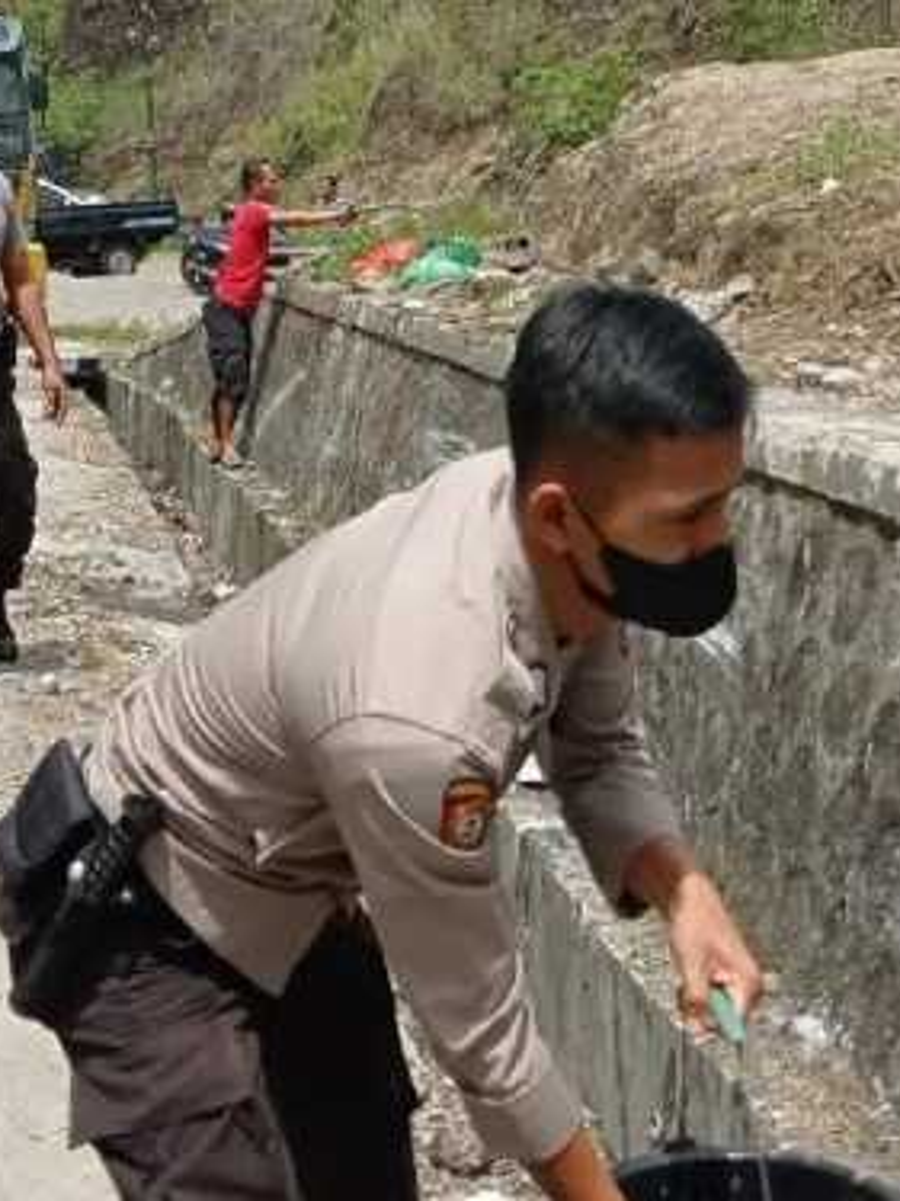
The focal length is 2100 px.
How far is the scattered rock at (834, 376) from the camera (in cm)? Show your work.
Edge pixels: (794, 373), (866, 380)
Actual span ≈ 19.6 cm
Span in the image = √((866 − 794)² + (380 − 373)²) = 72 px
Depth = focal length × actual span / span in the image = 2100 × 19.6 / 72 = 571.7 cm
